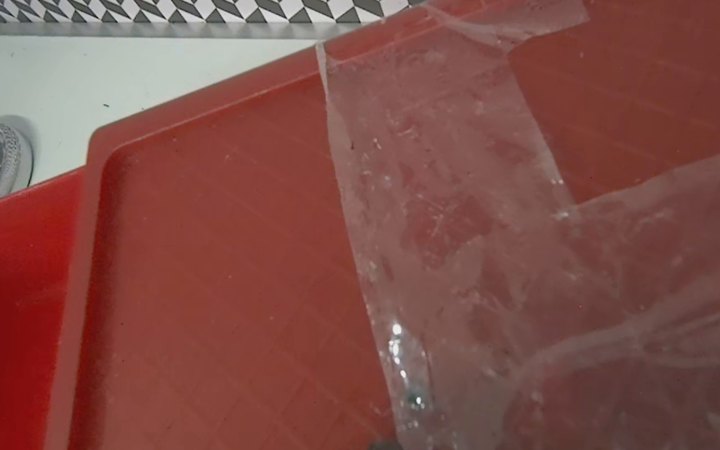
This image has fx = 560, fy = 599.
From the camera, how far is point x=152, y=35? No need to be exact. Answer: ~55cm
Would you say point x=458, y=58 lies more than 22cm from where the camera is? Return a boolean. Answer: false
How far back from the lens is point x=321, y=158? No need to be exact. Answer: ~13cm
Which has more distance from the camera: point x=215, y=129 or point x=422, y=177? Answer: point x=215, y=129
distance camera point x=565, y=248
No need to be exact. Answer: ~11cm
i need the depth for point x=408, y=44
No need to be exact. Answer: ~13cm
